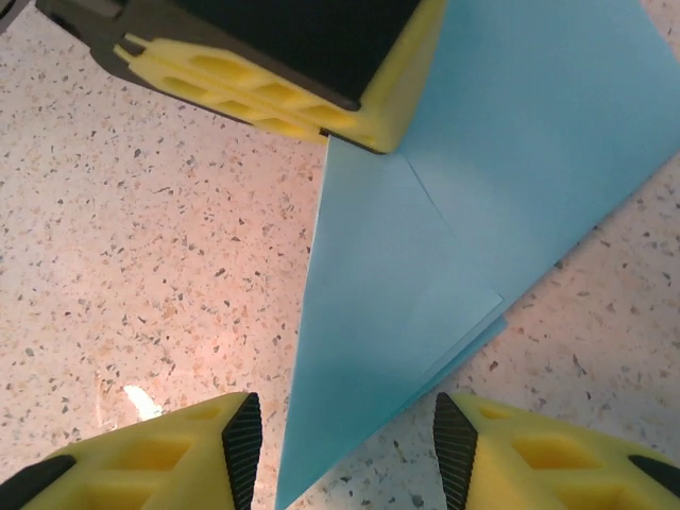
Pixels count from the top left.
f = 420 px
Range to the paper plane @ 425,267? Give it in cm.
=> 13.5cm
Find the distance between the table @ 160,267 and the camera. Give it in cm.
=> 16.6cm
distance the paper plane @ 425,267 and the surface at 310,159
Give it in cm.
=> 6.9cm
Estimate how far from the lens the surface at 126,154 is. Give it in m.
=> 0.186m
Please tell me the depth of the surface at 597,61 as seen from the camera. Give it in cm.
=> 15.4cm
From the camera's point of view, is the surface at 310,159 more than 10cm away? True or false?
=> true
